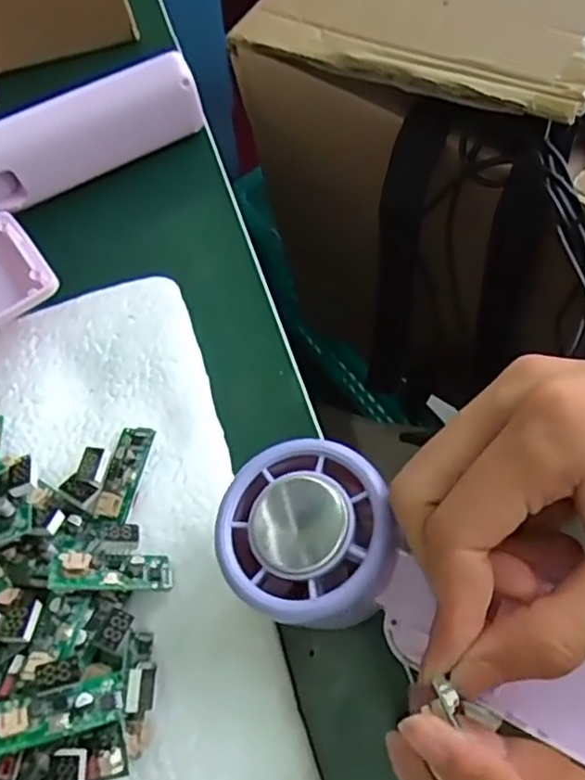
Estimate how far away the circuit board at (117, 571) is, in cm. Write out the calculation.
Edge pixels: (48, 571), (172, 571)
Physical span ≈ 4.3 cm
Span in pixels = 172 - 48 = 124 px
Focal length ≈ 670 px
Distance = focal length × physical span / span in pixels = 670 × 4.3 / 124 = 23.2 cm
